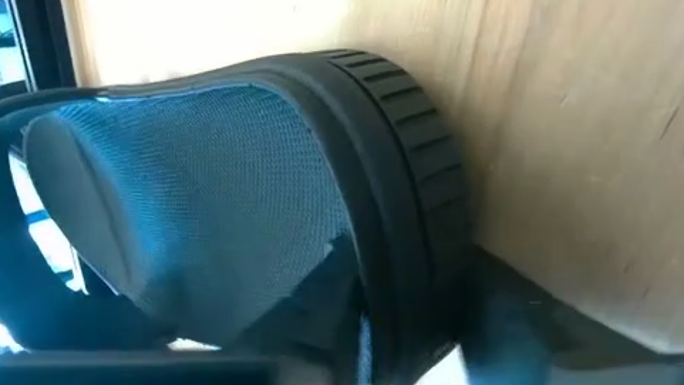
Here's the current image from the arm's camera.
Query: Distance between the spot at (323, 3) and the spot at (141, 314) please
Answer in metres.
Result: I'd say 0.148 metres.
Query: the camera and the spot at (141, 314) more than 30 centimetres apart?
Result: No.
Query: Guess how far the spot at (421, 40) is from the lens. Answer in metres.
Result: I'd estimate 0.097 metres.
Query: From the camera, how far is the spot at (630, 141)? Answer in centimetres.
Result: Maybe 7.4 centimetres.
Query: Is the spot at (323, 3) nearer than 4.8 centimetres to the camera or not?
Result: No.
